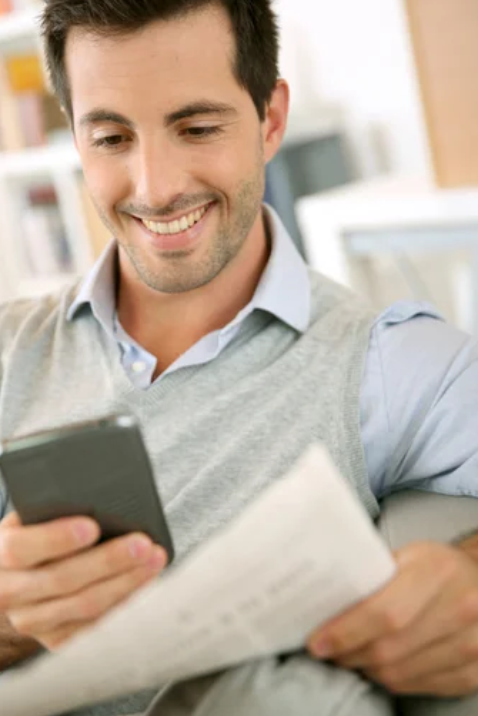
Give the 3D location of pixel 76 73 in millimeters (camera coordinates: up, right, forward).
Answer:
(338, -193, 1023)

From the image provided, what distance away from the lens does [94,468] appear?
59 centimetres

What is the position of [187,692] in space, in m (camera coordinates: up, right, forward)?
(-0.23, -0.04, 0.60)

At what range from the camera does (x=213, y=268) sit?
1048 mm

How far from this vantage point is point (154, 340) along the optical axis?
107 centimetres

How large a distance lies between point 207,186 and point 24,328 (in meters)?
0.30

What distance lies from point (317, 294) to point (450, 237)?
0.57 metres

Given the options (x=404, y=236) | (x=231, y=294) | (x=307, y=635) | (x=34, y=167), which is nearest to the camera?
(x=307, y=635)

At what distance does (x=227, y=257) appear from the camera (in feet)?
3.47

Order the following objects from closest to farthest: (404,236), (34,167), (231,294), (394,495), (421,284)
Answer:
(394,495) → (231,294) → (404,236) → (421,284) → (34,167)

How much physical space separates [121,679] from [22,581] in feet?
0.37

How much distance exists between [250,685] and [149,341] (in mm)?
570

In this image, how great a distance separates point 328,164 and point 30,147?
106 cm

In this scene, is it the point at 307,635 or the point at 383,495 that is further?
the point at 383,495

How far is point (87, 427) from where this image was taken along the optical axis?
583mm

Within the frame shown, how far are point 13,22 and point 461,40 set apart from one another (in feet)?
5.88

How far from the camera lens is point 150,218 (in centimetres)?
103

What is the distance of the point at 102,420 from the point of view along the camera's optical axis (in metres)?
0.59

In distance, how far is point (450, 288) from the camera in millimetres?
2506

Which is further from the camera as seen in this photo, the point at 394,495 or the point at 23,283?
the point at 23,283

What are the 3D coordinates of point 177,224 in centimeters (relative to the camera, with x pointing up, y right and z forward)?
(16, -7, 103)

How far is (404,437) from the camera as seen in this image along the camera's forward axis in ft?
2.96
